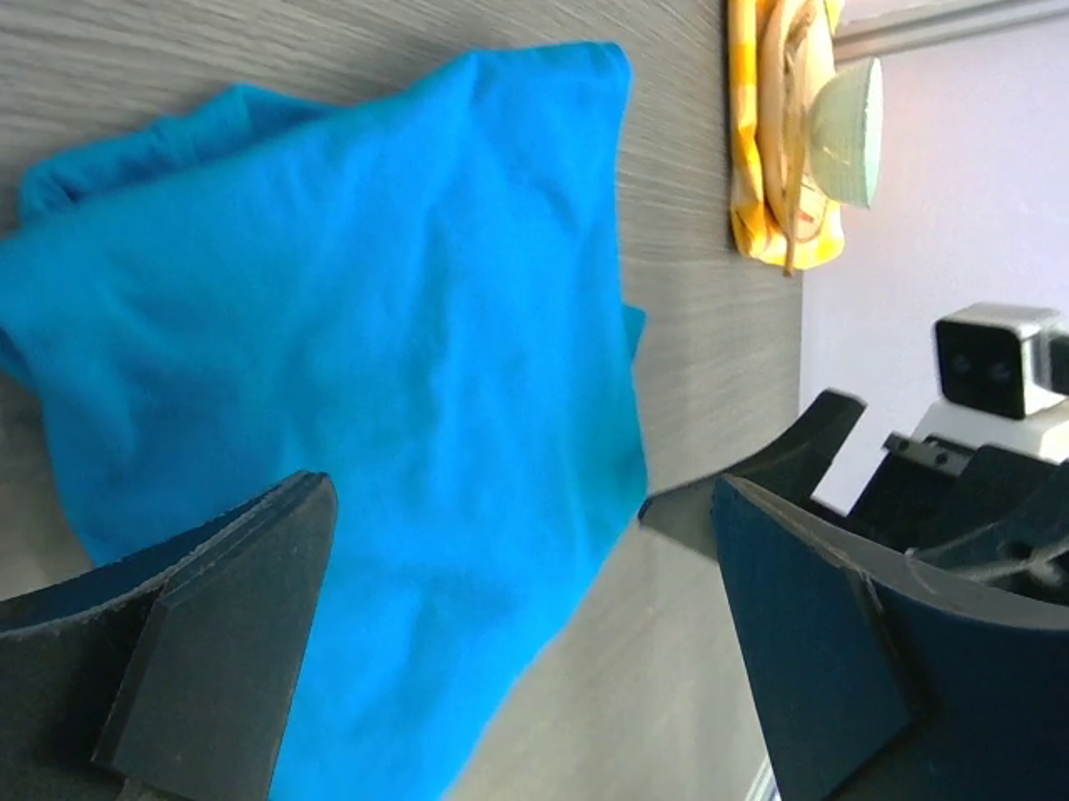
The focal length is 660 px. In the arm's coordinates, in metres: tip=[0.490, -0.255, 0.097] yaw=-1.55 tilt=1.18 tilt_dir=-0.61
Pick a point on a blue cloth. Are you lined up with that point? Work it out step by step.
Blue cloth: pixel (258, 287)
Spot straight below the gripper: (362, 467)
Error right in the image ≈ -0.033 m
Error up in the image ≈ 0.045 m
Image right, in the arm's axes = (cos(yaw), sin(yaw)) = (cos(-1.55), sin(-1.55)) = (0.021, -1.000)
Image up, in the arm's axes = (-sin(yaw), cos(yaw)) = (1.000, 0.021)
Move = error right × image right + error up × image up = -0.033 × (0.021, -1.000) + 0.045 × (1.000, 0.021) = (0.044, 0.034) m
Target = tip + move = (0.490, -0.255) + (0.044, 0.034) = (0.534, -0.221) m
Distance to move = √(0.044² + 0.034²) = 0.056 m
Lined up (within 0.02 m)? 0.056 ≥ 0.02, so no
